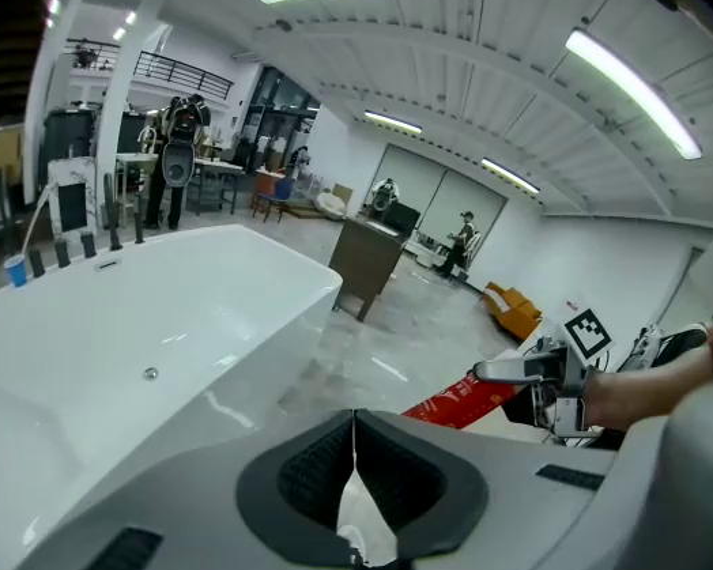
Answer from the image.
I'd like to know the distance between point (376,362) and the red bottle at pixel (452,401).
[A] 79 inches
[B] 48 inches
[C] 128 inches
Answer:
B
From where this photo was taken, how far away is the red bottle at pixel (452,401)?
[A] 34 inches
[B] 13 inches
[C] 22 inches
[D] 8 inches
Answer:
D
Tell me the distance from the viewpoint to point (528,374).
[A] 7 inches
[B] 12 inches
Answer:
A
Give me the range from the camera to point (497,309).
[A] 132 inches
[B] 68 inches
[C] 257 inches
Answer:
A
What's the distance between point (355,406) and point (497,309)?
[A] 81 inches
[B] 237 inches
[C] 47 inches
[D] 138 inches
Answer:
D
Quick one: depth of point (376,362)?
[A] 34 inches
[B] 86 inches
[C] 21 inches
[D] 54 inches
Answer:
D
